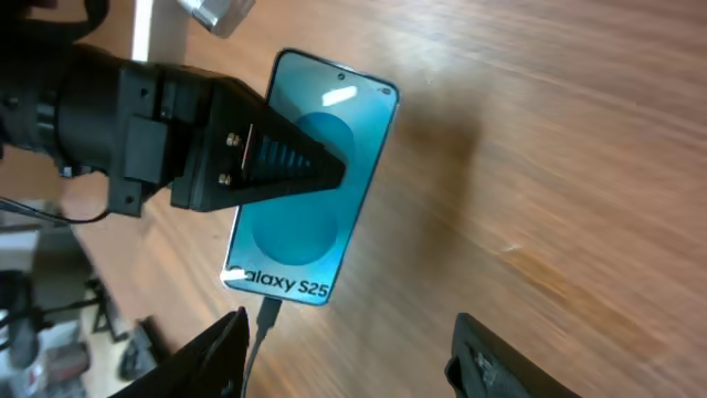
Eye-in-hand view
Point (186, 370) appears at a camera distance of 6 centimetres.
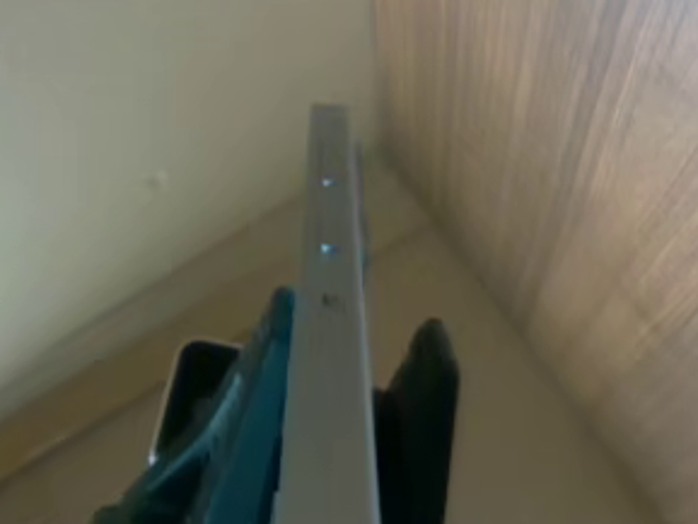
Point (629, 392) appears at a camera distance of 68 centimetres.
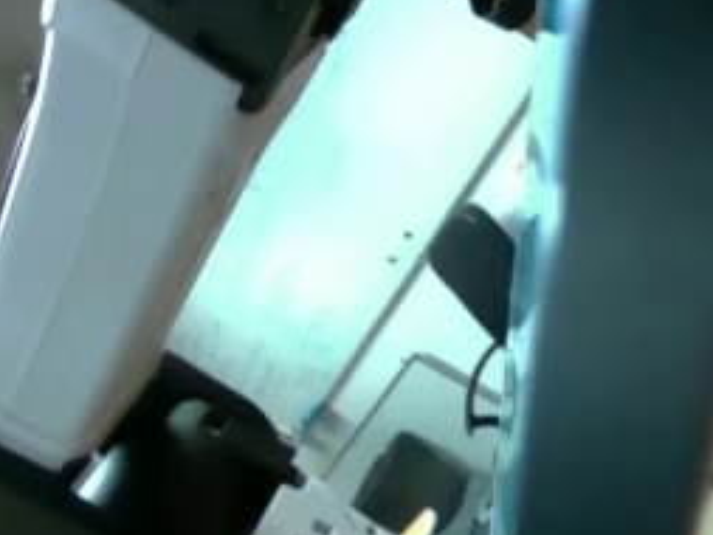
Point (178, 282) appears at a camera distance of 30 centimetres.
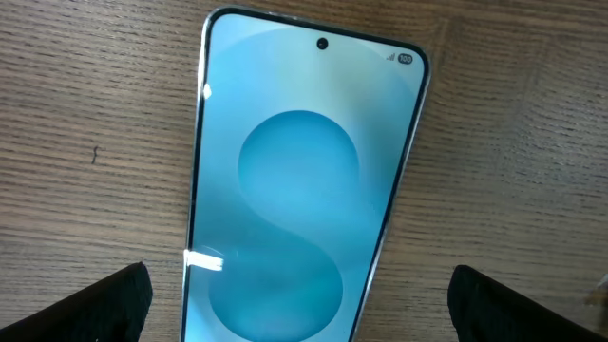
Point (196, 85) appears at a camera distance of 10 centimetres.
